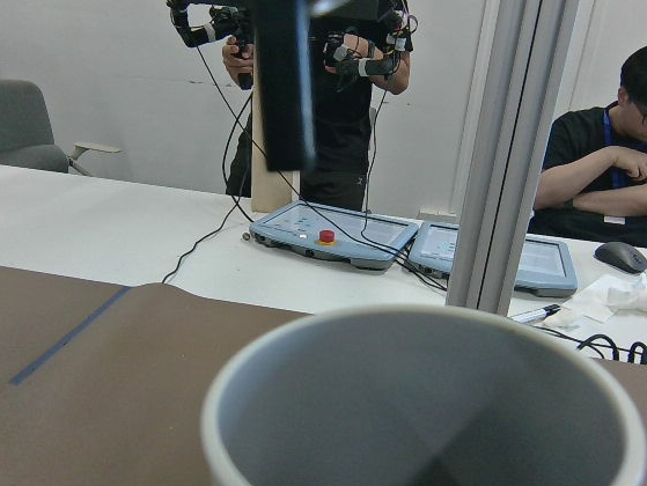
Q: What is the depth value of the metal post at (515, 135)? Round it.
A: The camera is 47 cm from the metal post at (515, 135).
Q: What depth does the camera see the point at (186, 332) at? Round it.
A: It's about 56 cm away.
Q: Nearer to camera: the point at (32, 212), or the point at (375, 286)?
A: the point at (375, 286)
